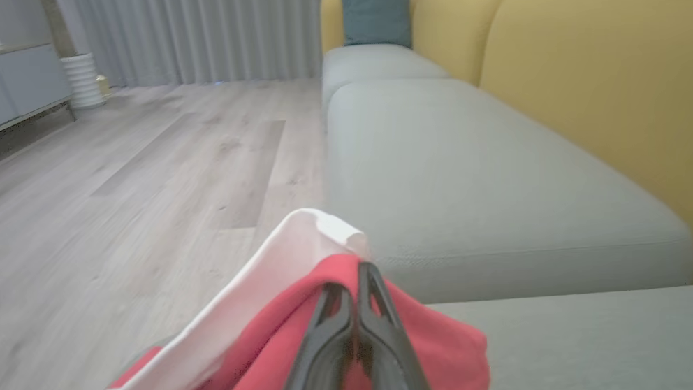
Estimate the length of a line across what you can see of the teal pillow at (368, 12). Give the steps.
Actual size ≈ 43.4 cm
Edges: (343, 12), (409, 12)
Size in the image = 409 - 343 = 66 px
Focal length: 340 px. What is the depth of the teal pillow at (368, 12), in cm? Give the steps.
Distance from the camera = focal length * actual size / size in the image = 340 * 43.4 / 66 = 223.6 cm
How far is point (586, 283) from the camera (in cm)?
47.8
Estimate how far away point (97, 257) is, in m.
1.032
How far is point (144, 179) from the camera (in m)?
1.474
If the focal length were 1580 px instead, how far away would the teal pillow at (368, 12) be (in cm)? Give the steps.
Distance from the camera = focal length * actual size / size in the image = 1580 * 43.4 / 66 = 1039.0 cm
